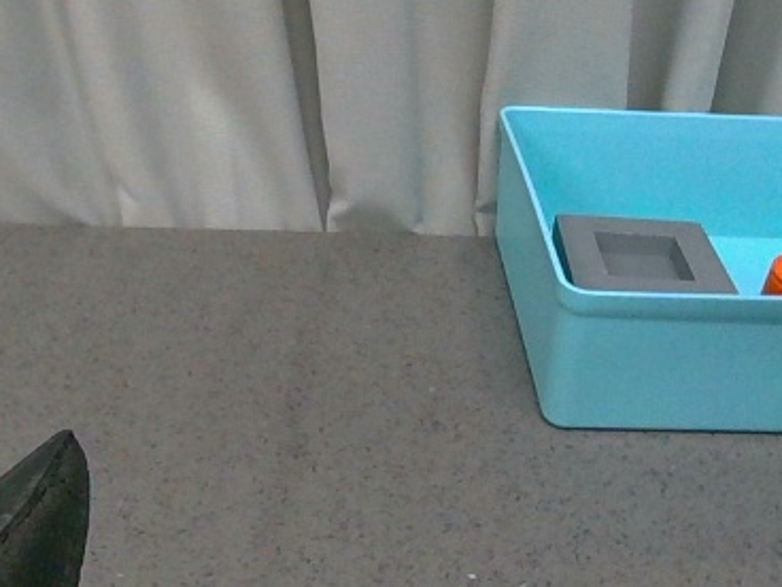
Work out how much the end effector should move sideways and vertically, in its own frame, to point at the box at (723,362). Right by 191 millimetres, down by 192 millimetres.
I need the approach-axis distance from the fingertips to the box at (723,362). 298 millimetres.
